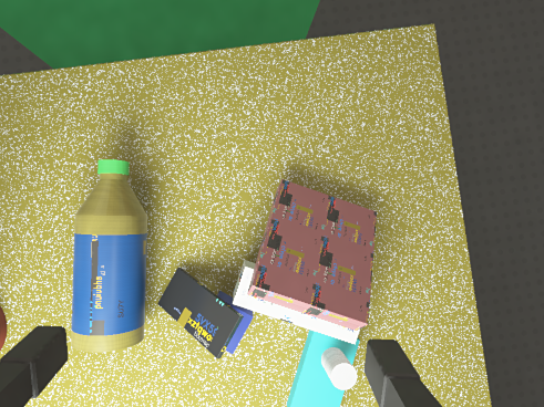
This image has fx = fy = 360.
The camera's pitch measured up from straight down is 5 degrees.
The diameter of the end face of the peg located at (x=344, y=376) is 2.6 centimeters.
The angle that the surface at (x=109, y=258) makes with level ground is 16 degrees.
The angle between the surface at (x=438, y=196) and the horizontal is 0 degrees.
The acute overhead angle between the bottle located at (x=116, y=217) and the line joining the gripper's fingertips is 89 degrees.
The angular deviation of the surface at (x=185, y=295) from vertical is 54 degrees.
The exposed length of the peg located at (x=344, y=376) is 4.2 centimeters.
